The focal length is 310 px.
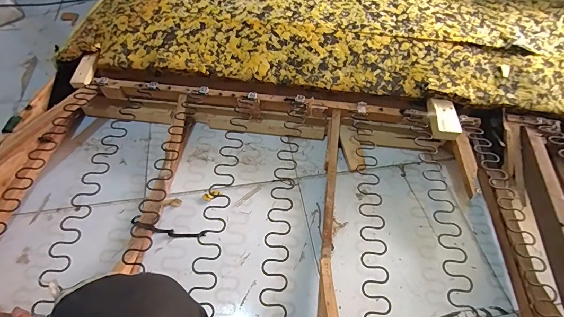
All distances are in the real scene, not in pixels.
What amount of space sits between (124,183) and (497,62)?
3.492 feet

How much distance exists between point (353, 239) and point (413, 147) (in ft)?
1.08

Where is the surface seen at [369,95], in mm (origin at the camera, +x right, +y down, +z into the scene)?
(233, -168, 822)

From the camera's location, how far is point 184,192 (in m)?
0.80

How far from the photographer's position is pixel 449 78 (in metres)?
0.82

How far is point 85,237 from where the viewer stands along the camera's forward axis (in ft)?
2.39

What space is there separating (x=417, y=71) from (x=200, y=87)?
23.20 inches

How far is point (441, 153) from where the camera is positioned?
2.892 feet

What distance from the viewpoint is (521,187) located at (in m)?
0.75

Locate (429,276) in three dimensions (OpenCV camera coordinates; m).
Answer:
(0.334, 0.267, 0.700)

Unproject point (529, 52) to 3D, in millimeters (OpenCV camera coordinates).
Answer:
(697, -298, 872)

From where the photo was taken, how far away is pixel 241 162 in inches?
33.43

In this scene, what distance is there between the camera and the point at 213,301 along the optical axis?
650 millimetres

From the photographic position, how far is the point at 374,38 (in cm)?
88.0

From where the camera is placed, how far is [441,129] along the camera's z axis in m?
0.76

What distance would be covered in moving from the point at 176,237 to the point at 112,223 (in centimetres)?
16.6

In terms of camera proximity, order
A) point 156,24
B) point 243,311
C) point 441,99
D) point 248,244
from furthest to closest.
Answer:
point 156,24 > point 441,99 > point 248,244 > point 243,311

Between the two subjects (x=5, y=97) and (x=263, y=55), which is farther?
(x=5, y=97)

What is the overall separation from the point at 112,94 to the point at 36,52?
0.52 m

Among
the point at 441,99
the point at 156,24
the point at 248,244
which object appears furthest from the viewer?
the point at 156,24

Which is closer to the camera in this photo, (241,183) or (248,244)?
(248,244)

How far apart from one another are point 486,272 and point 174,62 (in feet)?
3.05

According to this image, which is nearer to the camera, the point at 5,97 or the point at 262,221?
the point at 262,221
